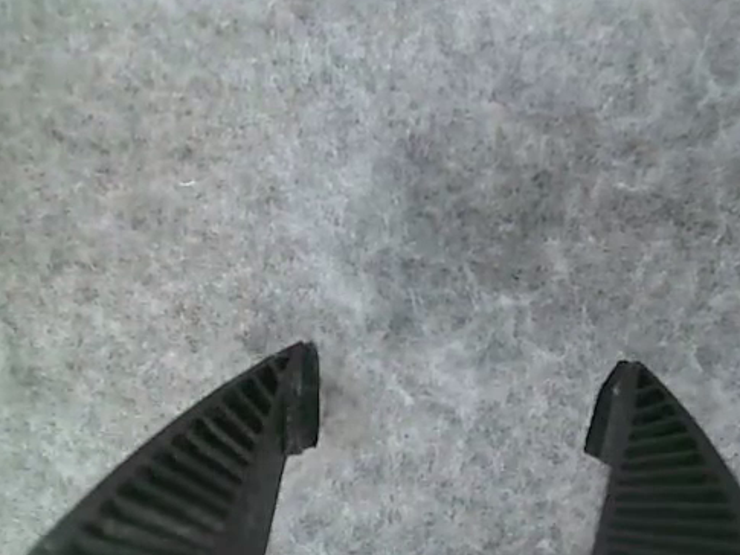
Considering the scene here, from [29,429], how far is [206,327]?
0.053 m

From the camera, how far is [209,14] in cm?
15.0

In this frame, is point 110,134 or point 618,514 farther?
point 110,134

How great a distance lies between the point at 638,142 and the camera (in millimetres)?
148

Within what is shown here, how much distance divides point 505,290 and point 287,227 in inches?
2.05

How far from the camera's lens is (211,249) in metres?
0.161

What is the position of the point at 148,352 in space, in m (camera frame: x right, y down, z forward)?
(-0.053, 0.018, 0.167)

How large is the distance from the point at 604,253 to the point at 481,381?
1.60 inches

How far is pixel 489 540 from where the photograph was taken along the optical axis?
16.9 centimetres

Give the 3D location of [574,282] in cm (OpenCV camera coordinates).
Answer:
(4.6, 0.1, 15.5)

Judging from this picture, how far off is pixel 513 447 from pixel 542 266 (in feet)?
0.144

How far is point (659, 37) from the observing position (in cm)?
14.4

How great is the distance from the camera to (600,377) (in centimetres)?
15.9

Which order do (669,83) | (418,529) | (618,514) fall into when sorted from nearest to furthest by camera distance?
(618,514) → (669,83) → (418,529)

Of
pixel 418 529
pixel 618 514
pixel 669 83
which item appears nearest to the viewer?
pixel 618 514

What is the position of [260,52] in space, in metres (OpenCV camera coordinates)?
(-0.024, -0.050, 0.151)

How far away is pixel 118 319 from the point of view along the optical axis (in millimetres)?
165

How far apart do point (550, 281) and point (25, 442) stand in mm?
134

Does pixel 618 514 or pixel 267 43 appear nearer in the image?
pixel 618 514

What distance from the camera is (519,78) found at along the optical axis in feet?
0.485

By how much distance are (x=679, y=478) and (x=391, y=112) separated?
9.4 centimetres

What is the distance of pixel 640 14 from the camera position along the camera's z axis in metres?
0.144
